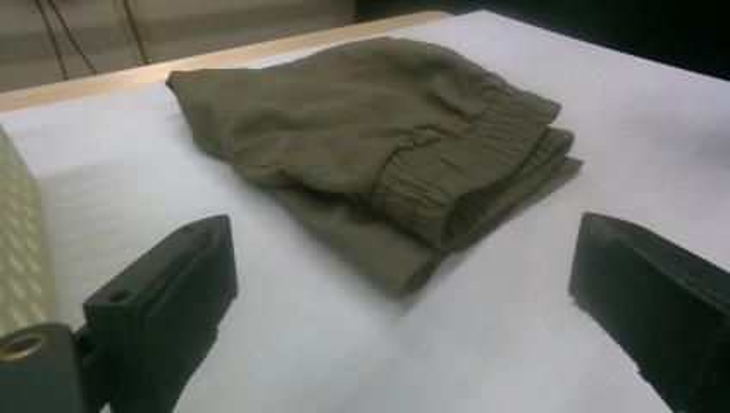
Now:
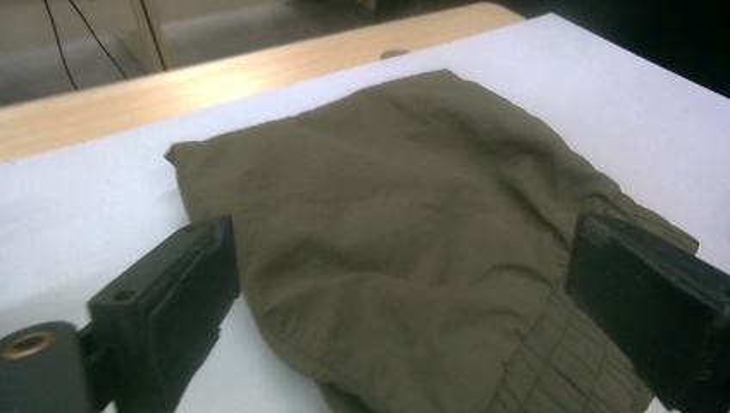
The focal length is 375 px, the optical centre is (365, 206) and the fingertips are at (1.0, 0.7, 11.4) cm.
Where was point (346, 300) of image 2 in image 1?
[294, 139]
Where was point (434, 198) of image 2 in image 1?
[369, 100]
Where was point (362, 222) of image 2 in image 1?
[311, 108]
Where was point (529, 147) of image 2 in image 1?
[438, 63]
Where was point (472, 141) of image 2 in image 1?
[401, 71]
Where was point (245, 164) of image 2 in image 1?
[225, 80]
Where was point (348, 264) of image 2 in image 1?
[300, 128]
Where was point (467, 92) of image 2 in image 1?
[397, 41]
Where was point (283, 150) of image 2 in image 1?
[254, 76]
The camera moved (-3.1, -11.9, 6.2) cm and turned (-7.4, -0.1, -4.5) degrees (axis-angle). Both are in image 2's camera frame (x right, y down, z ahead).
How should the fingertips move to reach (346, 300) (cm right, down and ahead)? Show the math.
In image 1: (294, 139)
Lens distortion: small
Without the rotation = (294, 139) rotated by (7.4, 0.1, 4.5) degrees = (300, 82)
Disparity in y = 82 - 300 = -218 px
Pixels from centre = 82 - 206 = -124 px
Depth = (focal length * move down - pixels from centre * move ahead) / disparity = (375 * (-11.9) - (-124) * 6.2) / (-218) = (-4462.5 - (-768.8)) / (-218) = -3693.7 / (-218) = 16.9 cm
Right of the camera = (x - centre x) * depth / focal length = (346 - 365) * 16.9 / 375 = -0.9 cm
Down from the camera = (y - centre y) * depth / focal length = (300 - 206) * 16.9 / 375 = 4.2 cm
From the fingertips = (right, down, depth) - fingertips = (-0.9, 4.2, 16.9) - (1.0, 0.7, 11.4) = (-1.9, 3.5, 5.5) cm
Between the fingers? no
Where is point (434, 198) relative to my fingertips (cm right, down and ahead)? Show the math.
In image 1: (369, 100)
Lens distortion: small
Without the rotation = (369, 100) rotated by (7.4, 0.1, 4.5) degrees = (381, 46)
Disparity in y = 46 - 198 = -152 px
Pixels from centre = 46 - 206 = -160 px
Depth = (focal length * move down - pixels from centre * move ahead) / disparity = (375 * (-11.9) - (-160) * 6.2) / (-152) = (-4462.5 - (-992)) / (-152) = -3470.5 / (-152) = 22.8 cm
Right of the camera = (x - centre x) * depth / focal length = (434 - 365) * 22.8 / 375 = 4.2 cm
Down from the camera = (y - centre y) * depth / focal length = (198 - 206) * 22.8 / 375 = -0.5 cm
From the fingertips = (right, down, depth) - fingertips = (4.2, -0.5, 22.8) - (1.0, 0.7, 11.4) = (3.2, -1.2, 11.4) cm
Between the fingers? no
